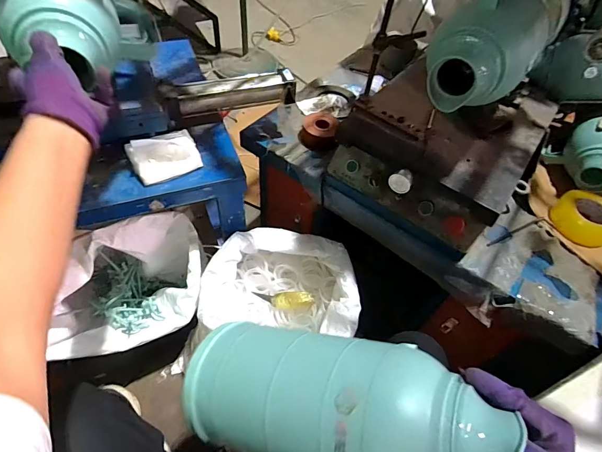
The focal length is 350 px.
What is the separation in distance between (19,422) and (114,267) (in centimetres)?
77.3

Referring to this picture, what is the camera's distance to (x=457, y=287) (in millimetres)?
753

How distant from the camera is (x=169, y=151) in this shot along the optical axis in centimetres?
69.4

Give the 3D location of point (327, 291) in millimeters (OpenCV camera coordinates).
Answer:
(63, 157, 847)

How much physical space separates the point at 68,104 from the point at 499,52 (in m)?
0.541

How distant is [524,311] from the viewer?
69.0 centimetres

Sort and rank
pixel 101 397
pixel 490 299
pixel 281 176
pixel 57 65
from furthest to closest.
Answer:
pixel 281 176, pixel 490 299, pixel 101 397, pixel 57 65

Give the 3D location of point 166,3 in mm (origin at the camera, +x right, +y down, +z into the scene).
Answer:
(-821, -1358, 2153)

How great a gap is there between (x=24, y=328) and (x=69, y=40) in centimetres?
37.8

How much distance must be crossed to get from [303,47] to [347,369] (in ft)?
7.441

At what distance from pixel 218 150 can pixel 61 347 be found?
0.545m

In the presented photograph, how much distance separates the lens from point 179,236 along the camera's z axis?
34.42 inches

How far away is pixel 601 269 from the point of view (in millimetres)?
733

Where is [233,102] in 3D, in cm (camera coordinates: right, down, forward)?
(-15.3, -27.8, 79.5)

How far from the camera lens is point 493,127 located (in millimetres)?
722

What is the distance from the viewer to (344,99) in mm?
1037

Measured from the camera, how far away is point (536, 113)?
81.1cm

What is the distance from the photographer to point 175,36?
212.3 centimetres

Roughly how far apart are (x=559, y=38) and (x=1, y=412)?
125.6 cm

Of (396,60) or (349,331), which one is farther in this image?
(396,60)

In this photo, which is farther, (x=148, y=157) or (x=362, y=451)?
(x=148, y=157)

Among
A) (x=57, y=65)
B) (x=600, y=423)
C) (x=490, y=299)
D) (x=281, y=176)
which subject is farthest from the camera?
(x=281, y=176)
